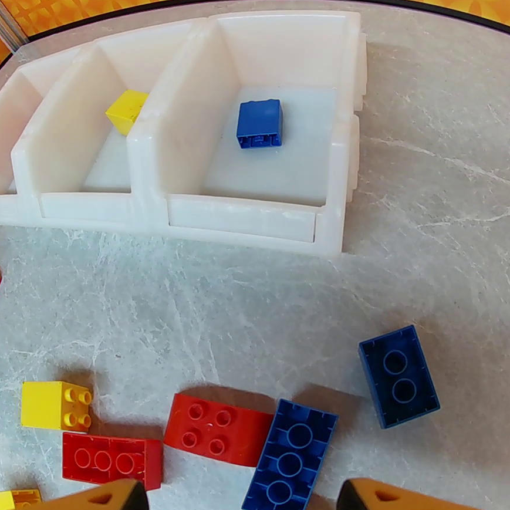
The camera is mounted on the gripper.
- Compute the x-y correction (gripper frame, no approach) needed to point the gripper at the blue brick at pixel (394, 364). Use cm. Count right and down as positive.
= [8.3, 3.8]
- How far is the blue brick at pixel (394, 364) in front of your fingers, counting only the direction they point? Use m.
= 0.097
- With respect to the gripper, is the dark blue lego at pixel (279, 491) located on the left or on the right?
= right
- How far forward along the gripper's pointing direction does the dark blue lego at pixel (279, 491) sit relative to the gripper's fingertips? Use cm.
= 5.9
